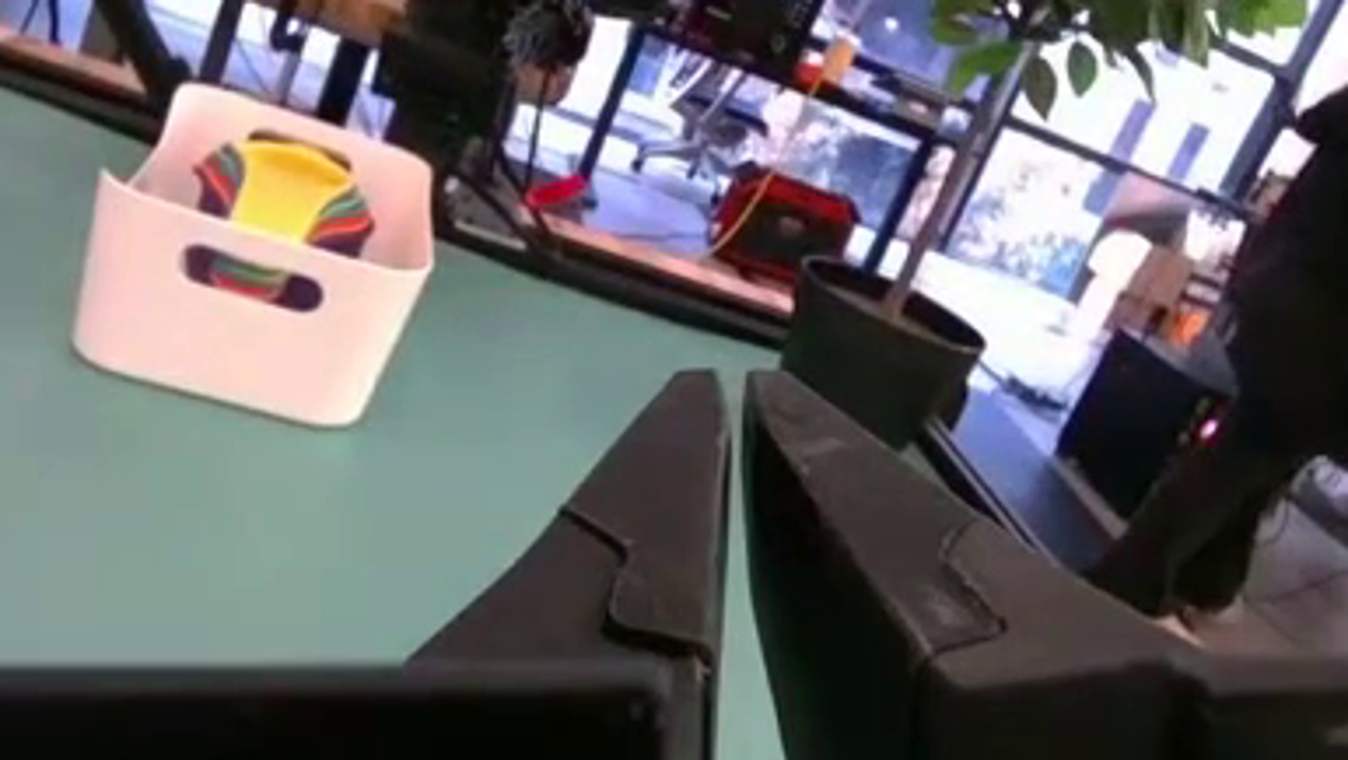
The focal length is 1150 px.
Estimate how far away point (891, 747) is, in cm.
6.3
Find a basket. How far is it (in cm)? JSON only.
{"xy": [183, 334], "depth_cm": 44.9}
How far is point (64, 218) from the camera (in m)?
0.526
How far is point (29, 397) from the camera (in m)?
0.393
